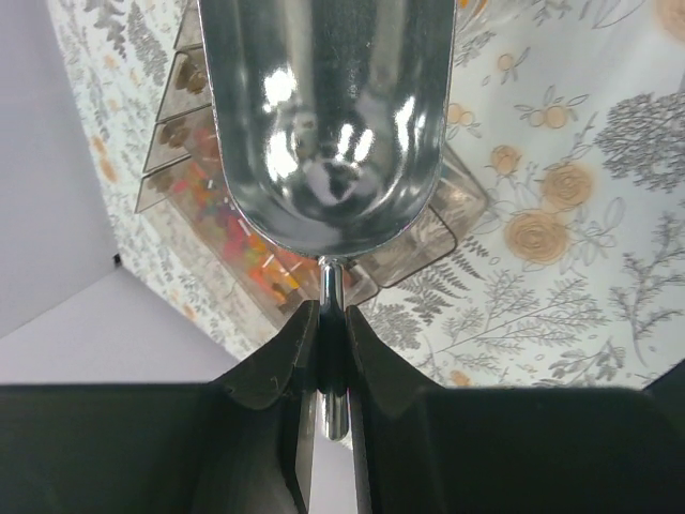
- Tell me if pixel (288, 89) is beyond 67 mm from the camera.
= Yes
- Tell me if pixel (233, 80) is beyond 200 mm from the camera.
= No
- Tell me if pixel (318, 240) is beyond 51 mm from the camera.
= Yes
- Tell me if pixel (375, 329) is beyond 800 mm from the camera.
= No
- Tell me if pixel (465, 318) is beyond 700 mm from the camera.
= No
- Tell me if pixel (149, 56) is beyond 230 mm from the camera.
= Yes
